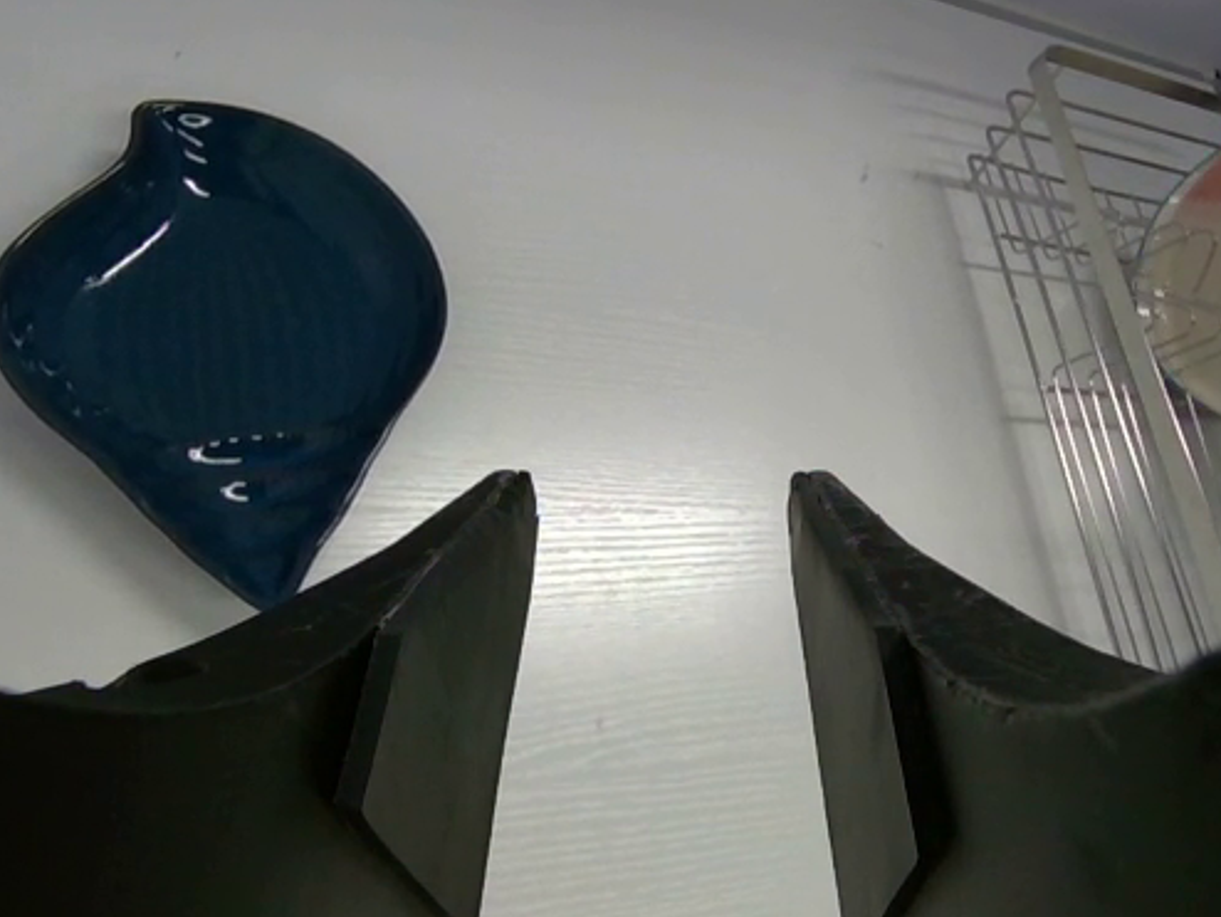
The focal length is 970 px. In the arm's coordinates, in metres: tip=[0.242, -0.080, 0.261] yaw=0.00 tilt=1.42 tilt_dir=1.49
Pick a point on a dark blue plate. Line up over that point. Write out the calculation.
Dark blue plate: at (221, 320)
Going straight down, the gripper lands at: (389, 736)
Gap right in the picture ≈ -0.087 m
Gap up in the picture ≈ 0.145 m
Picture right, in the arm's axes = (cos(yaw), sin(yaw)) = (cos(0.00), sin(0.00)) = (1.000, 0.000)
Picture up, in the arm's axes = (-sin(yaw), cos(yaw)) = (0.000, 1.000)
Move = gap right * picture right + gap up * picture up = -0.087 * (1.000, 0.000) + 0.145 * (0.000, 1.000) = (-0.087, 0.145) m
New position = tip + move = (0.242, -0.080) + (-0.087, 0.145) = (0.155, 0.065) m
Length of the move = sqrt((-0.087)^2 + 0.145^2) = 0.169 m
Lined up already (within 0.02 m)? 0.169 >= 0.02, so no
